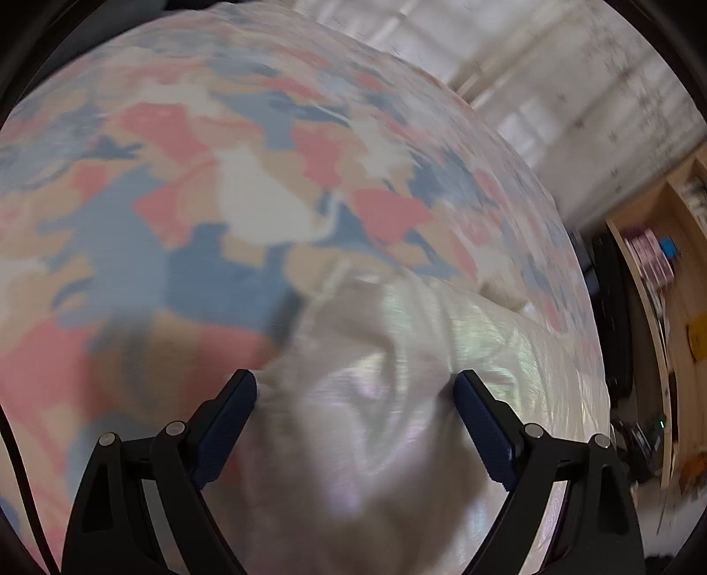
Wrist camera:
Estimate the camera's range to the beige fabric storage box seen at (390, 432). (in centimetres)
beige fabric storage box not visible
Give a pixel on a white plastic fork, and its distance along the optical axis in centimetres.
no white plastic fork in this image
